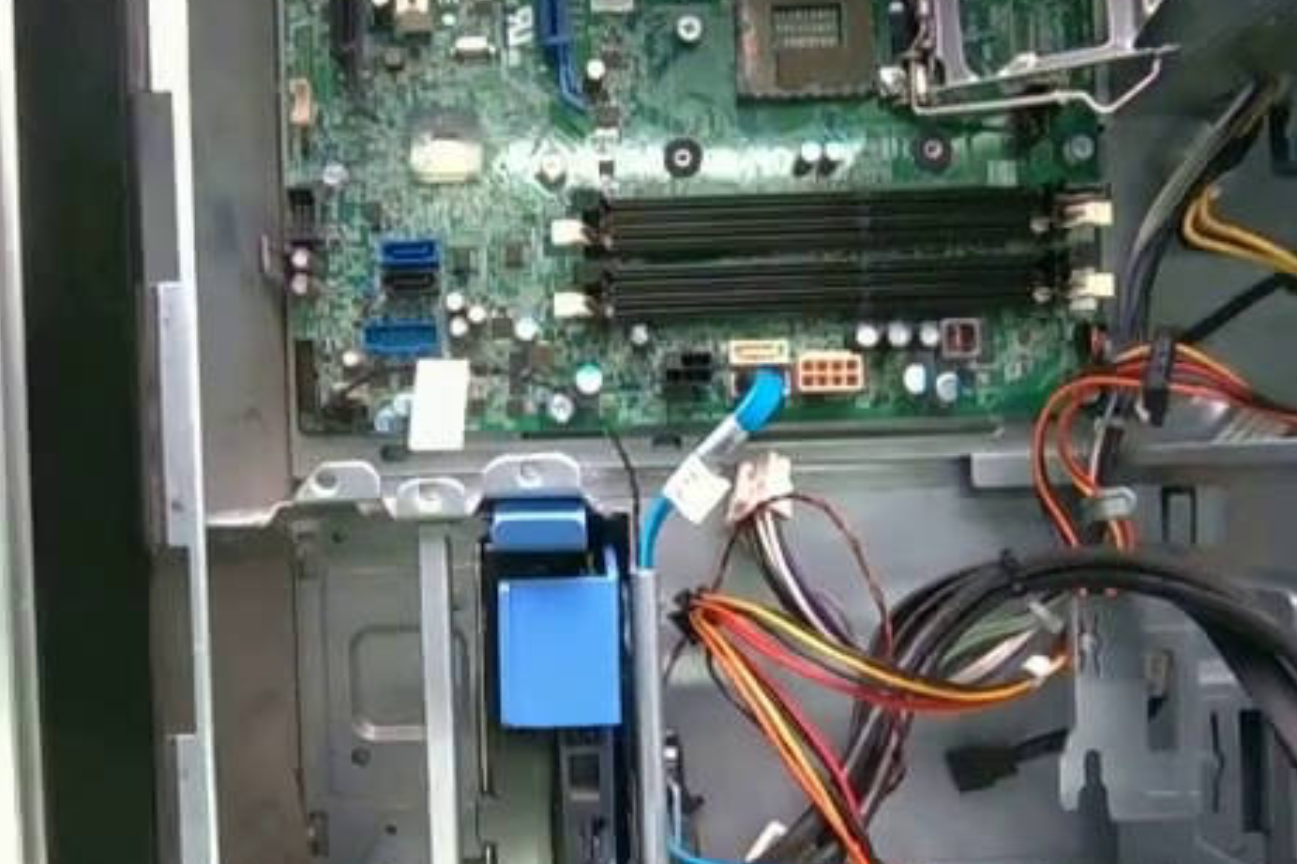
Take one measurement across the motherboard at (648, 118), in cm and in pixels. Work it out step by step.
Physical span ~ 23.9 cm
Endpoints: (285, 118), (1093, 118)
Span in the image = 1093 - 285 = 808 px
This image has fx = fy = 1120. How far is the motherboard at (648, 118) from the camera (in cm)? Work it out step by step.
Distance = focal length * physical span / span in the image = 1120 * 23.9 / 808 = 33.1 cm
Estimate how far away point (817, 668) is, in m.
0.27
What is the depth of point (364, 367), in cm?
33.3
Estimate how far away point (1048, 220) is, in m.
0.32
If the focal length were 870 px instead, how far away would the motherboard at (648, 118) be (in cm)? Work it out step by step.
Distance = focal length * physical span / span in the image = 870 * 23.9 / 808 = 25.7 cm
